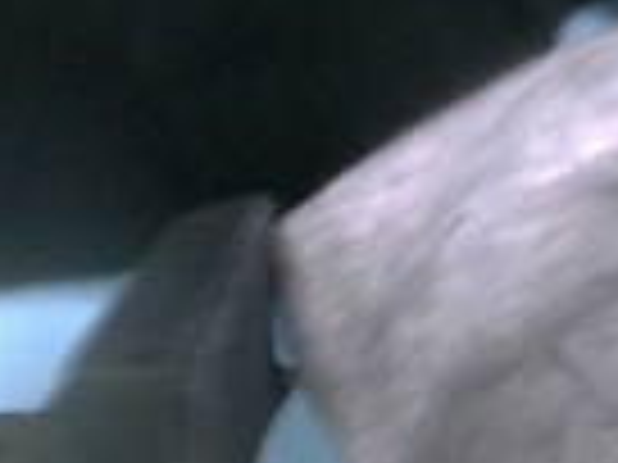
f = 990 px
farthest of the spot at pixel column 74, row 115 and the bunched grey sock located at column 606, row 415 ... the spot at pixel column 74, row 115
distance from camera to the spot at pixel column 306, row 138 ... 0.093 meters
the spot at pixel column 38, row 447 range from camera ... 0.072 meters
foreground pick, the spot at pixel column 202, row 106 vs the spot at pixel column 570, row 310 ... the spot at pixel column 570, row 310
